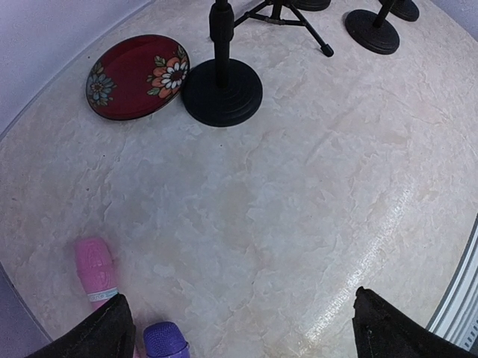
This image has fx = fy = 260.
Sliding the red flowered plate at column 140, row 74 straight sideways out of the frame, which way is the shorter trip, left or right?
left
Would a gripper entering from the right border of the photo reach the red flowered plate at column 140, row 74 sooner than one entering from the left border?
no
